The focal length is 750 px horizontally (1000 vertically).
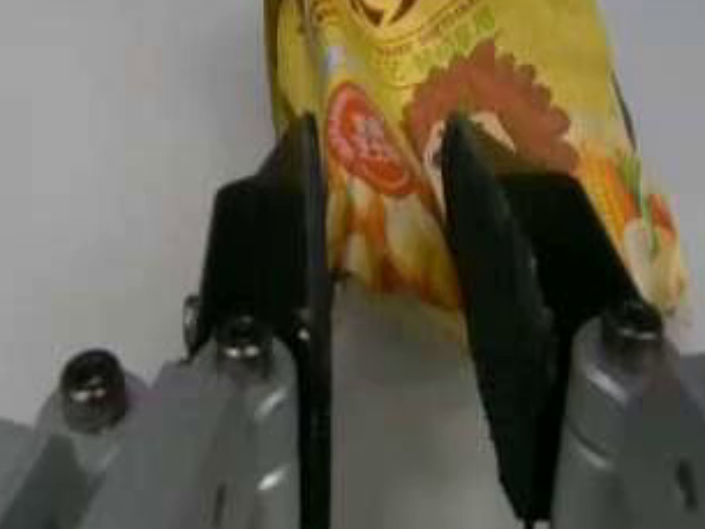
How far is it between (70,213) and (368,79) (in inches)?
2.64

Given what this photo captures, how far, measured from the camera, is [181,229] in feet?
0.51

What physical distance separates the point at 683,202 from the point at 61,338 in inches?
5.24

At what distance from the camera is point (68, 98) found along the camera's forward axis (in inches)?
6.97

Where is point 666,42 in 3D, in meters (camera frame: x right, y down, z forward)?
(0.088, -0.047, 0.211)

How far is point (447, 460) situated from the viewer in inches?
5.06

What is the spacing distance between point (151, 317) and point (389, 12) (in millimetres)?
65

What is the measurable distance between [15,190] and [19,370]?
0.04 meters

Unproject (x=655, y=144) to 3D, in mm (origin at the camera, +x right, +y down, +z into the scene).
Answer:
(72, -22, 183)

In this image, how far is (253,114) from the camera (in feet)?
0.58

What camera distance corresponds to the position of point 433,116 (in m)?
0.14

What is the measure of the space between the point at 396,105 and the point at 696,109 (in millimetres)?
93

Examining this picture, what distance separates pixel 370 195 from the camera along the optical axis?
127 mm

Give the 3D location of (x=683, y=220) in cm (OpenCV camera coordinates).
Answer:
(7.2, -0.8, 16.7)

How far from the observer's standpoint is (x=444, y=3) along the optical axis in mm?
146

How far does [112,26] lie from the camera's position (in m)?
0.20

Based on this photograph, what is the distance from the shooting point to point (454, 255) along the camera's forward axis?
12.4cm

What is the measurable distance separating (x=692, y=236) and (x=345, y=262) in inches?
3.22
